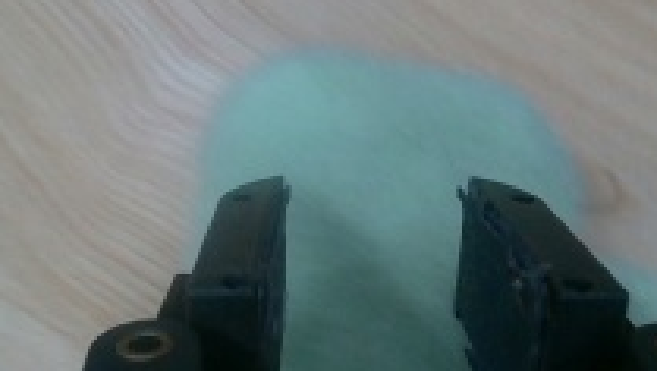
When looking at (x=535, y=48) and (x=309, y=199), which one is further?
(x=535, y=48)

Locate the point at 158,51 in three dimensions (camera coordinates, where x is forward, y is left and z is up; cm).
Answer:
(15.9, 4.0, 3.1)

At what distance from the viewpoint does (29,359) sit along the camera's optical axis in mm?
127

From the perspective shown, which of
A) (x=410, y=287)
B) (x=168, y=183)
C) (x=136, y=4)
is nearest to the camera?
(x=410, y=287)

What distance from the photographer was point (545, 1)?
165mm

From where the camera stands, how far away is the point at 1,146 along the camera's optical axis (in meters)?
0.148

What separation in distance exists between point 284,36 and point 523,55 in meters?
0.055

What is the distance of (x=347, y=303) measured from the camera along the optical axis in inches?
4.12

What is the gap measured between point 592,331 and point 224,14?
4.82 inches

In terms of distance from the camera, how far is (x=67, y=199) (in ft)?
0.465

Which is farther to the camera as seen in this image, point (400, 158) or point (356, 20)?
point (356, 20)

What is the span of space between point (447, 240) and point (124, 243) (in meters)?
0.069

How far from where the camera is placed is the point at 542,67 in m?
0.156

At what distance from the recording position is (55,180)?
144 mm

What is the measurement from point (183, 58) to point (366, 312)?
0.083m

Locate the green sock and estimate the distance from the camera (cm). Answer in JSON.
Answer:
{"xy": [397, 350], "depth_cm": 9.8}

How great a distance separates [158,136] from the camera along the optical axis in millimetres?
149

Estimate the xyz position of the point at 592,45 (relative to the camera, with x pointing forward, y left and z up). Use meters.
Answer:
(0.159, -0.060, 0.032)
